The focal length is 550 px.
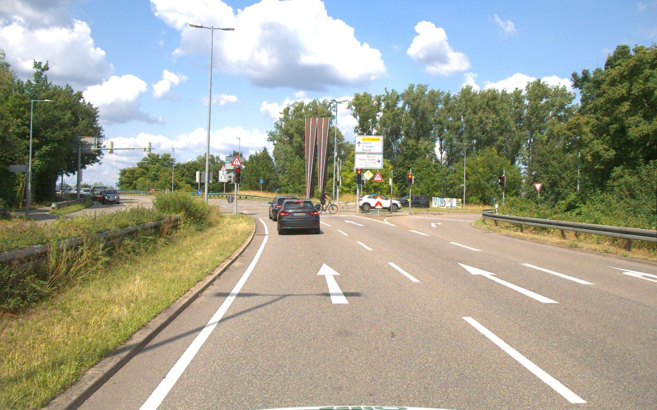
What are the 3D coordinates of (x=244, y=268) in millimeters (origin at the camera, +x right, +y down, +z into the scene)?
(-1923, 1375, 11932)

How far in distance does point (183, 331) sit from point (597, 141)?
105 feet

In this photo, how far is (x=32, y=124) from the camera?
1777 inches

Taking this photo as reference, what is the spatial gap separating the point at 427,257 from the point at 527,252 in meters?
3.83

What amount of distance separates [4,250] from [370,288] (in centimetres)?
534

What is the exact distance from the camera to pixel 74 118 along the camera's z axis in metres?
61.0

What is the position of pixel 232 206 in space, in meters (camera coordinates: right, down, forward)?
(-8.26, 0.39, 44.90)

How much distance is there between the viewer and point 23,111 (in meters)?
46.3

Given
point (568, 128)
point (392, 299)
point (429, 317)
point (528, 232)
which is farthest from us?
point (568, 128)

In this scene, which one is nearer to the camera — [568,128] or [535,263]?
[535,263]

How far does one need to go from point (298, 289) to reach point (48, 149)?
149 ft

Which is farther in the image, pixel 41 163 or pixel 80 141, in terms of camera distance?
pixel 80 141

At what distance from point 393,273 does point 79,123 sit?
4846 cm

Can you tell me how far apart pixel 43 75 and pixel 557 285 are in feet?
166

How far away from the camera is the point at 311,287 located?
9443 mm

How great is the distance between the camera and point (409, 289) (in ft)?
30.4

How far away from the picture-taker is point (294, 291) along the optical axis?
903 cm

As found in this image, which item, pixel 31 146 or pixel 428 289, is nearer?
pixel 428 289

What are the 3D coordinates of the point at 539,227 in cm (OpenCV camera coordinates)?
(887, 105, 2379)

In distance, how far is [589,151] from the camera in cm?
3282

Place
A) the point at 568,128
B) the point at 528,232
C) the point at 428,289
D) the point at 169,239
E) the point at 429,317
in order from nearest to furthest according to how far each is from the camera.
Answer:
the point at 429,317
the point at 428,289
the point at 169,239
the point at 528,232
the point at 568,128

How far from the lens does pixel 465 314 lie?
7274mm

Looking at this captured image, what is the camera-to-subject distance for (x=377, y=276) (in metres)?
10.5
